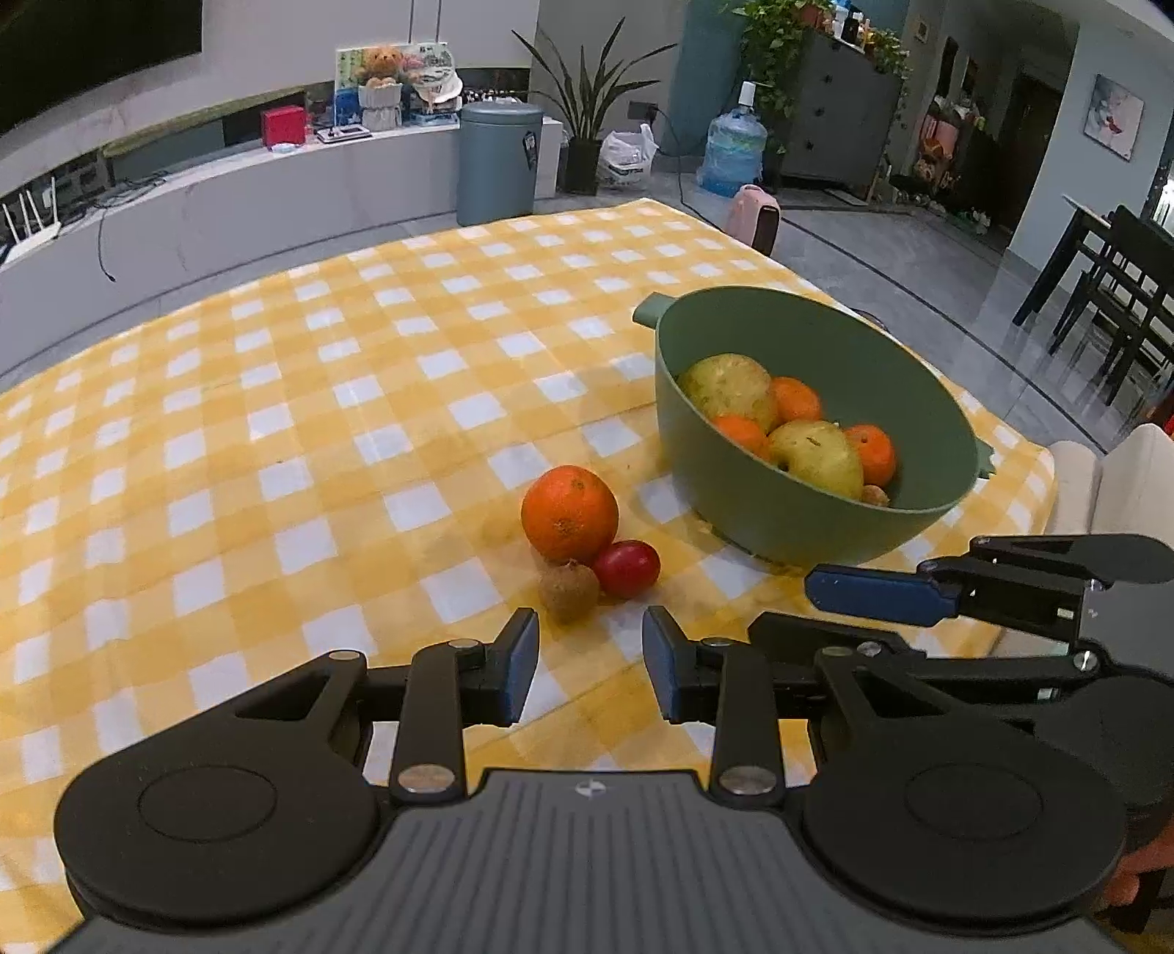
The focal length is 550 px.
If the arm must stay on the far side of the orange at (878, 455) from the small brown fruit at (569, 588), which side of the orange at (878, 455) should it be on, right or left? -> Right.
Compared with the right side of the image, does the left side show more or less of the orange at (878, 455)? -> Less.
